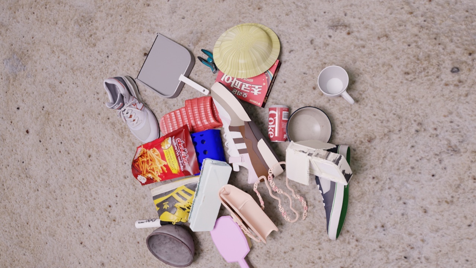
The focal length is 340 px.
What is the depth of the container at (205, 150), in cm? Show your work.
Edges: (191, 133), (200, 169)
True size parallel to the image plane ≈ 10.4 cm
Apparent size = √((200 - 191)² + (169 - 133)²) = 37 px
Distance = focal length × true size / apparent size = 340 × 10.4 / 37 = 95.6 cm
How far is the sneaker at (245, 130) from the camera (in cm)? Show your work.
Edges: (211, 87), (267, 176)
True size parallel to the image plane ≈ 27.8 cm
Apparent size = √((267 - 211)² + (176 - 87)²) = 105 px
Distance = focal length × true size / apparent size = 340 × 27.8 / 105 = 90.0 cm
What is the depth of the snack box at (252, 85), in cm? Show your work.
Edges: (218, 71), (270, 92)
True size parallel to the image plane ≈ 15.6 cm
Apparent size = √((270 - 218)² + (92 - 71)²) = 56 px
Distance = focal length × true size / apparent size = 340 × 15.6 / 56 = 94.7 cm
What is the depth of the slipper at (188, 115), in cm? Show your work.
Edges: (159, 124), (218, 113)
True size parallel to the image plane ≈ 17.5 cm
Apparent size = √((218 - 159)² + (124 - 113)²) = 60 px
Distance = focal length × true size / apparent size = 340 × 17.5 / 60 = 99.2 cm
